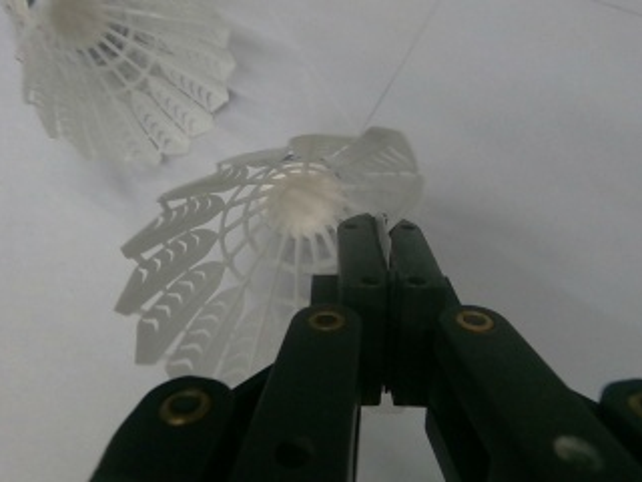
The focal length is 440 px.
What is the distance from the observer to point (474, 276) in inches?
5.30

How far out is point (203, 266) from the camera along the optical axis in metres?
0.15

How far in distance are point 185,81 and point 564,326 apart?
0.524ft

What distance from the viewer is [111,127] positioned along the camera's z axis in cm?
17.3

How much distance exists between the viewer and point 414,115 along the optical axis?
151mm

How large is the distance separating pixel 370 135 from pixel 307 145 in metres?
0.02

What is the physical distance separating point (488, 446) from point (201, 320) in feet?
0.34

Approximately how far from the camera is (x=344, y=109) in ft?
0.51

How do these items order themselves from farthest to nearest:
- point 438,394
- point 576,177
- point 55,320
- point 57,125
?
point 57,125 → point 55,320 → point 576,177 → point 438,394

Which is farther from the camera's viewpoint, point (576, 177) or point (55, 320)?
point (55, 320)

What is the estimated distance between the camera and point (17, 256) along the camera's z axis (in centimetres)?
16.7

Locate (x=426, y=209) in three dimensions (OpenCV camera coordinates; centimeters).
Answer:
(3.5, -1.0, 14.2)

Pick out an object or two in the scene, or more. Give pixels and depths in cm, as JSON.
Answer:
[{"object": "thin skirt", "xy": [247, 262], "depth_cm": 14.6}]

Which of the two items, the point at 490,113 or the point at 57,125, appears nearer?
the point at 490,113

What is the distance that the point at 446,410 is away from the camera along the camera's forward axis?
0.235 feet

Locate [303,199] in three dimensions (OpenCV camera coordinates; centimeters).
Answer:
(-0.5, -1.4, 14.5)

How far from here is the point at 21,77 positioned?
187 mm

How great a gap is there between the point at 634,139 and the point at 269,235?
0.12m
